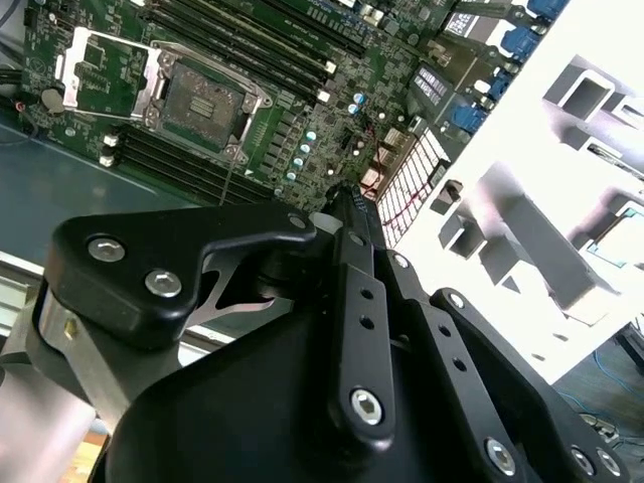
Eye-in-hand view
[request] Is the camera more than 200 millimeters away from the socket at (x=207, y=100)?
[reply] yes
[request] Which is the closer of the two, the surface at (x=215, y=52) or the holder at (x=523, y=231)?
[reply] the surface at (x=215, y=52)
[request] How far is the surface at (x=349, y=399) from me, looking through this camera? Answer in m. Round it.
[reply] 0.06 meters
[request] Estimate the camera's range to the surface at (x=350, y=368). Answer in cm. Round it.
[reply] 7 centimeters
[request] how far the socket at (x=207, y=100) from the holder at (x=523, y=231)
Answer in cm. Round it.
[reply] 30 centimeters
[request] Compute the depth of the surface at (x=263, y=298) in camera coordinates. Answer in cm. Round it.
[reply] 11 centimeters
